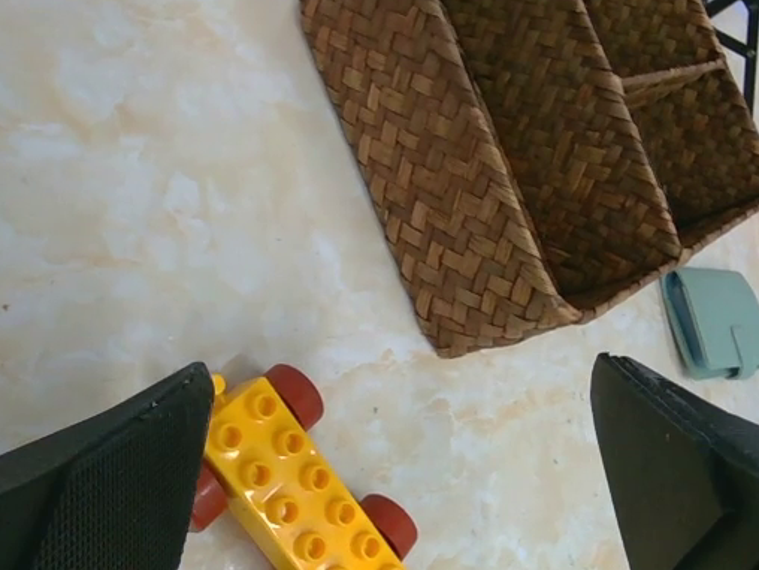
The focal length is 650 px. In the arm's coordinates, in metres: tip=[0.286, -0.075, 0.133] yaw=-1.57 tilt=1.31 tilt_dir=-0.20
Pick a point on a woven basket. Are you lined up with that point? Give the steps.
Woven basket: pixel (472, 132)
Going straight down, the gripper lands at: (251, 424)
Offset right in the picture ≈ 0.061 m
Offset up in the picture ≈ 0.114 m
Picture right, in the arm's axes = (cos(yaw), sin(yaw)) = (cos(-1.57), sin(-1.57)) = (0.001, -1.000)
Picture up, in the arm's axes = (-sin(yaw), cos(yaw)) = (1.000, 0.001)
Move = offset right × picture right + offset up × picture up = 0.061 × (0.001, -1.000) + 0.114 × (1.000, 0.001) = (0.114, -0.061) m
New position = tip + move = (0.286, -0.075) + (0.114, -0.061) = (0.400, -0.136) m
Length of the move = √(0.114² + (-0.061)²) = 0.129 m
Lined up (within 0.02 m)? 0.129 ≥ 0.02, so no
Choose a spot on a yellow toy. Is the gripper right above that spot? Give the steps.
Yellow toy: pixel (336, 542)
Going straight down, the gripper lands at: (251, 424)
Offset right in the picture ≈ 0.037 m
Offset up in the picture ≈ -0.037 m
Picture right, in the arm's axes = (cos(yaw), sin(yaw)) = (cos(-1.57), sin(-1.57)) = (0.001, -1.000)
Picture up, in the arm's axes = (-sin(yaw), cos(yaw)) = (1.000, 0.001)
Move = offset right × picture right + offset up × picture up = 0.037 × (0.001, -1.000) + (-0.037) × (1.000, 0.001) = (-0.037, -0.037) m
New position = tip + move = (0.286, -0.075) + (-0.037, -0.037) = (0.249, -0.112) m
Length of the move = √((-0.037)² + (-0.037)²) = 0.052 m
Lined up (within 0.02 m)? 0.052 ≥ 0.02, so no
